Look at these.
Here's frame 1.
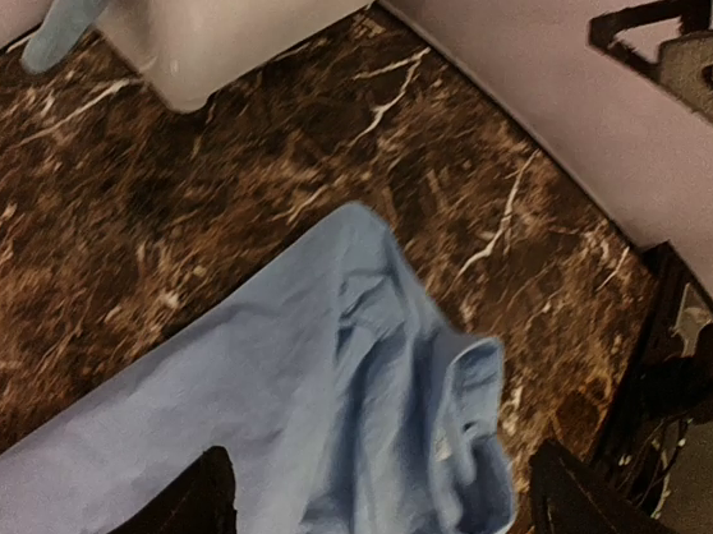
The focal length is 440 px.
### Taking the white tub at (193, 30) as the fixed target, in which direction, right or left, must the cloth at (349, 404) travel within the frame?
left

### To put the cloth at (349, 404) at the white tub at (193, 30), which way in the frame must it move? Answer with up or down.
up

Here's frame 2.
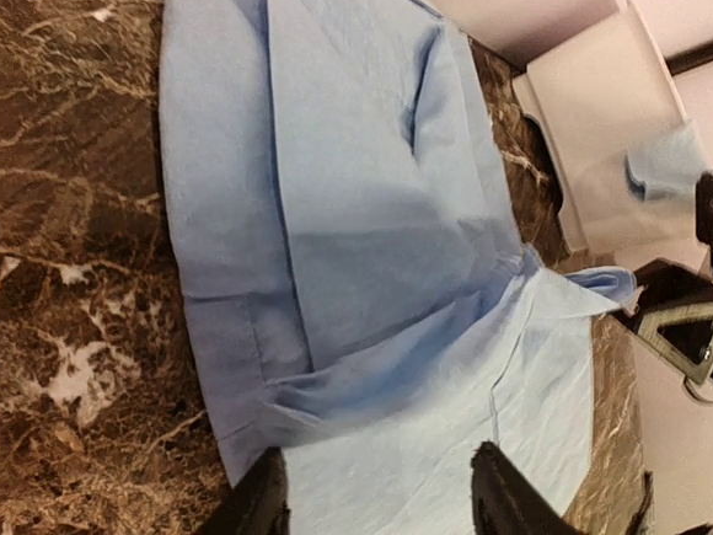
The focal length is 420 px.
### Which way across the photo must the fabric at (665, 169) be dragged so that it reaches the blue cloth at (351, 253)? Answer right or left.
left

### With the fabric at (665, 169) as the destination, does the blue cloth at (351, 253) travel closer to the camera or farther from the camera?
farther

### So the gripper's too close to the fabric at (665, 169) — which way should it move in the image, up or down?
down

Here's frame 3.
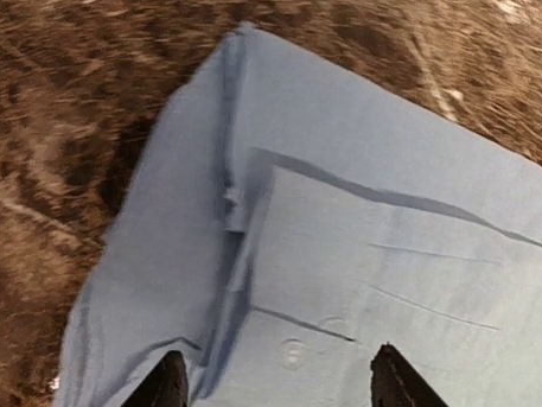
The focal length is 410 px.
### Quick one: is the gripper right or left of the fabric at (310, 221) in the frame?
left

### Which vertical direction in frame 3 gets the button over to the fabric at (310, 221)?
up

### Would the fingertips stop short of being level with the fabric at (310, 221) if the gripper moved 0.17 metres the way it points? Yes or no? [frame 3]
no

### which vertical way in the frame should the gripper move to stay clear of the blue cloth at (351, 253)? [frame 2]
down

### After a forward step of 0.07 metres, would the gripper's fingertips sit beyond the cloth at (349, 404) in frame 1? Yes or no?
no

